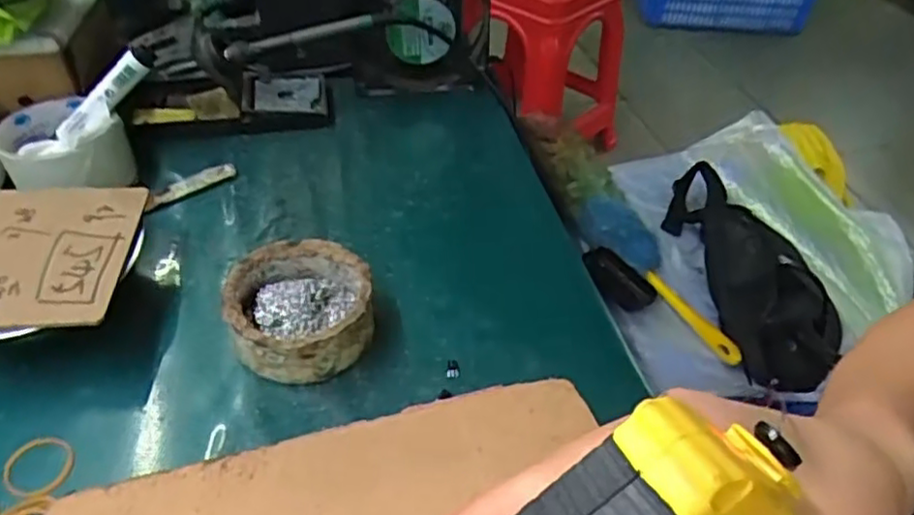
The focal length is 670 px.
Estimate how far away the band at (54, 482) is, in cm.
33.7
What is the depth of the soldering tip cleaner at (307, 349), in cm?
39.4
